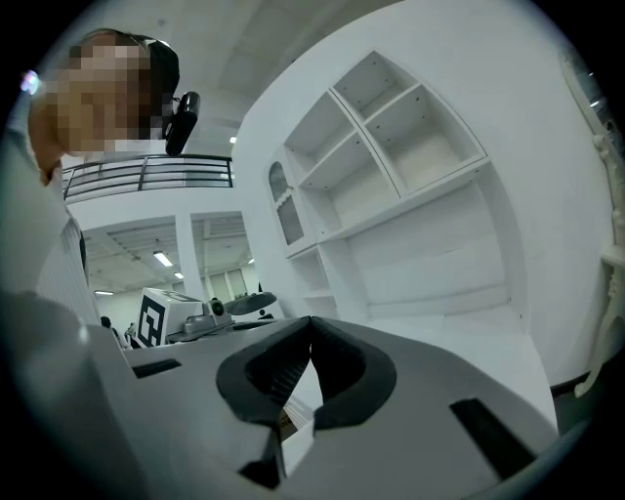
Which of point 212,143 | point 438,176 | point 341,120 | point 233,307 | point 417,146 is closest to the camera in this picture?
point 438,176

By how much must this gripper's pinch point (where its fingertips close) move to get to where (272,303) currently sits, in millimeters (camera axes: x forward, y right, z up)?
(1235, -384, -481)

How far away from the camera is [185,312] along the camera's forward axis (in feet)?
0.448

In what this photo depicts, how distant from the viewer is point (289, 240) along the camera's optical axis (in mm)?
873

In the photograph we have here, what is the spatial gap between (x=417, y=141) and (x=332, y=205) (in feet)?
1.855

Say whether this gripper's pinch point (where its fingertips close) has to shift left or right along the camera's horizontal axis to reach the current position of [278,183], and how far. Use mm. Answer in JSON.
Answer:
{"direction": "left", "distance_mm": 209}

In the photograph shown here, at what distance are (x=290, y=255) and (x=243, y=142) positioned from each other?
2.133m

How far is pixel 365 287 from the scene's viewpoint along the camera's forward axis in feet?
2.715

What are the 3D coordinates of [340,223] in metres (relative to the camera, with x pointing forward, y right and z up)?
(0.872, 0.160, 0.148)

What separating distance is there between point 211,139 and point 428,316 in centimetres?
490.9

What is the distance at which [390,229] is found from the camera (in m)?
0.688

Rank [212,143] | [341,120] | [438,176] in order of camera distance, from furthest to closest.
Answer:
[212,143]
[341,120]
[438,176]

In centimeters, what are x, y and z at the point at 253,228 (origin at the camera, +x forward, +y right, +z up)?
(190.8, -81.6, 26.7)

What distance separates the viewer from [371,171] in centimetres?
68.8

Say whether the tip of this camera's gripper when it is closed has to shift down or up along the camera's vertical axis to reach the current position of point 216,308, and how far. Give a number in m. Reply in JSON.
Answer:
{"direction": "down", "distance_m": 0.028}

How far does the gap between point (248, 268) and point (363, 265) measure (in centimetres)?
465.5

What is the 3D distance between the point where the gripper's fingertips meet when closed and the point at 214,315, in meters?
0.136

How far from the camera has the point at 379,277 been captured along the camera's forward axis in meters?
0.762

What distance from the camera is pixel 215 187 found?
205.7 centimetres

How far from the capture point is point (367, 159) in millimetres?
672

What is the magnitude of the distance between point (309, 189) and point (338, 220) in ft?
0.811

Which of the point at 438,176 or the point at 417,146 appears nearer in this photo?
the point at 438,176

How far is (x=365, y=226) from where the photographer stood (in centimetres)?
66.5

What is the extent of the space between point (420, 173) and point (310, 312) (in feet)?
3.196

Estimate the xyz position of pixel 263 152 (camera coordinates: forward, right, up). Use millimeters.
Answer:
(1447, -567, 1068)

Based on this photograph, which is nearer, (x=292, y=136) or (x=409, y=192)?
(x=409, y=192)
